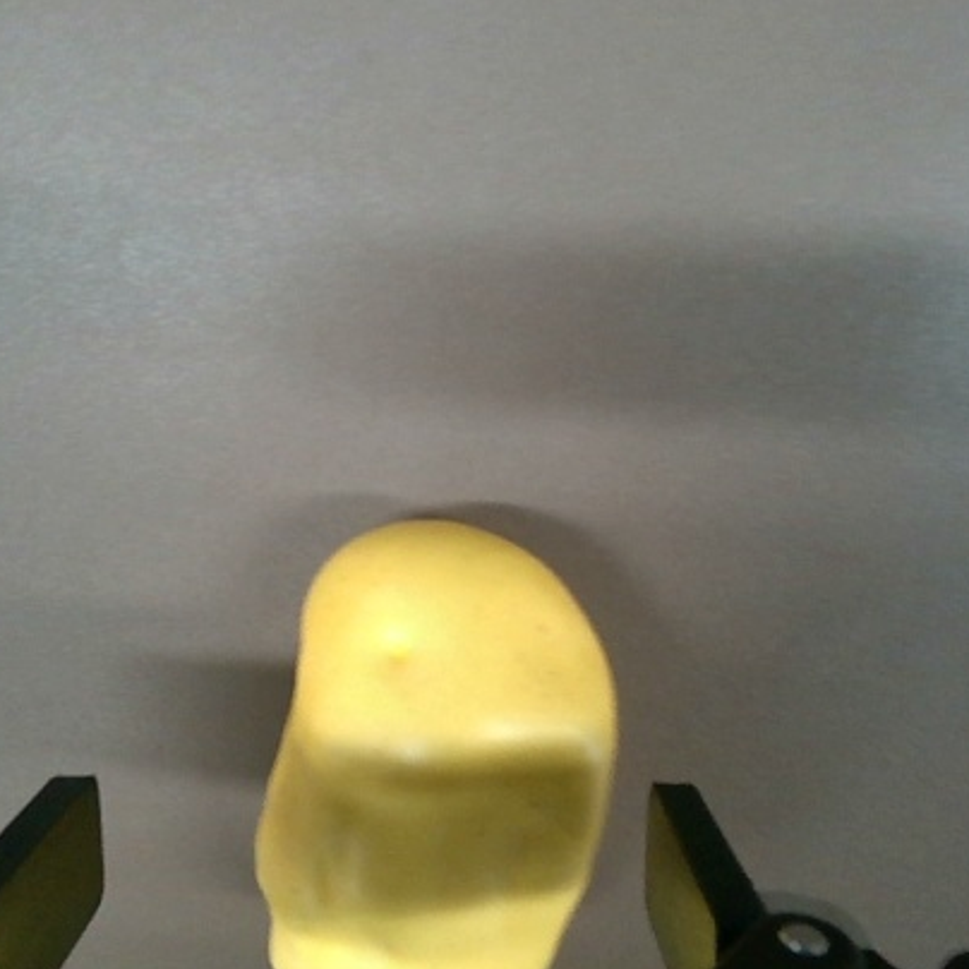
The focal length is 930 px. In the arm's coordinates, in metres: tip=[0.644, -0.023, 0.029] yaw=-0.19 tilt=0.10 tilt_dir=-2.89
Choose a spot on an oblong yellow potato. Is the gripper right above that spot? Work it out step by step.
Oblong yellow potato: at (435, 809)
Going straight down, the gripper lands at: (376, 841)
Error right in the image: about 0.013 m
Error up in the image: about 0.019 m
Image right, in the arm's axes = (cos(yaw), sin(yaw)) = (cos(-0.19), sin(-0.19)) = (0.982, -0.189)
Image up, in the arm's axes = (-sin(yaw), cos(yaw)) = (0.189, 0.982)
Move = error right * image right + error up * image up = 0.013 * (0.982, -0.189) + 0.019 * (0.189, 0.982) = (0.016, 0.016) m
Target = tip + move = (0.644, -0.023) + (0.016, 0.016) = (0.660, -0.007) m
Distance to move = sqrt(0.016^2 + 0.016^2) = 0.023 m
Lined up (within 0.02 m)? 0.023 >= 0.02, so no
